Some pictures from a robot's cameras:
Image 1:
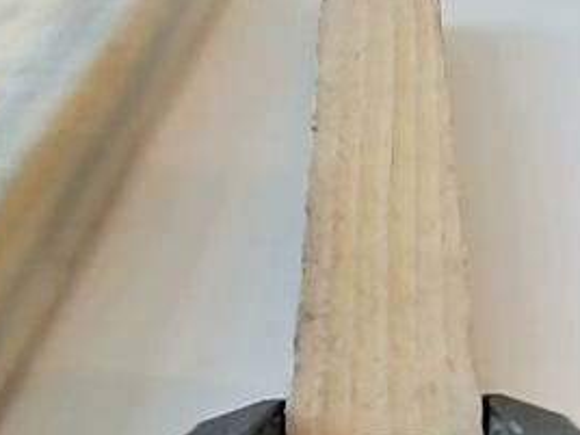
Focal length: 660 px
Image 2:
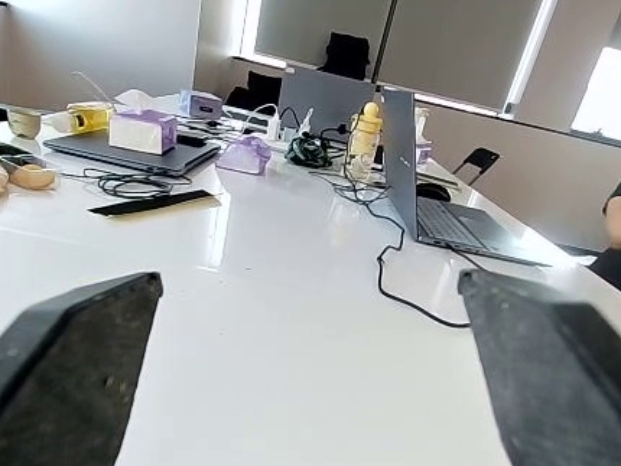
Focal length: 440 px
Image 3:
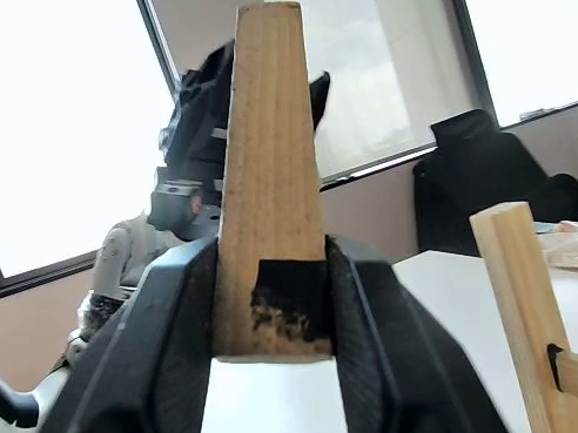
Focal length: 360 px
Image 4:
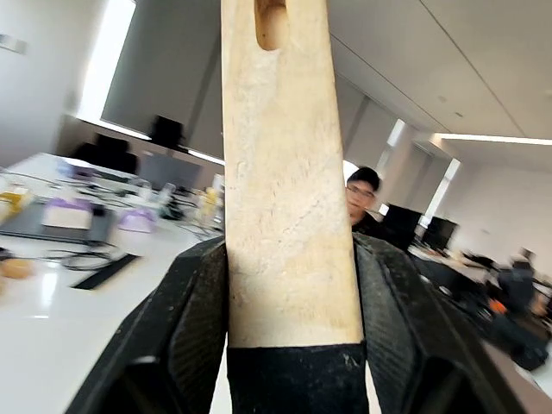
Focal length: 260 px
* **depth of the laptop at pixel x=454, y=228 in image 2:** 835 millimeters.
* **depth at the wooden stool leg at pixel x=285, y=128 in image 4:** 85 millimeters.
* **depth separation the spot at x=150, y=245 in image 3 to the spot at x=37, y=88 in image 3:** 1135 millimeters.
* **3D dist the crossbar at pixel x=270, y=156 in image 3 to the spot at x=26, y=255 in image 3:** 1677 millimeters.
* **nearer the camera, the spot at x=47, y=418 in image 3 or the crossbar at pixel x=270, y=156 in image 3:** The spot at x=47, y=418 in image 3.
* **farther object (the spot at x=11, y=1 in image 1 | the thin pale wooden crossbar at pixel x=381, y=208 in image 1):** The spot at x=11, y=1 in image 1.
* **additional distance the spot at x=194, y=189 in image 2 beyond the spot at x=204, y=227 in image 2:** 141 millimeters.
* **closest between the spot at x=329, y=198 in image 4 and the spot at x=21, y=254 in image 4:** The spot at x=329, y=198 in image 4.
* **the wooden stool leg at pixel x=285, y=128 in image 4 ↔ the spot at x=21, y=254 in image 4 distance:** 758 millimeters.
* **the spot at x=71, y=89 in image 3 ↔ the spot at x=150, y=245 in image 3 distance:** 1496 millimeters.
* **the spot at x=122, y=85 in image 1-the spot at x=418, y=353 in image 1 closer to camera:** The spot at x=418, y=353 in image 1.
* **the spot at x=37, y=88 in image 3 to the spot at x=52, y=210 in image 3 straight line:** 484 millimeters.
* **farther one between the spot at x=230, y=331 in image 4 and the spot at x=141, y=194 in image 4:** The spot at x=141, y=194 in image 4.
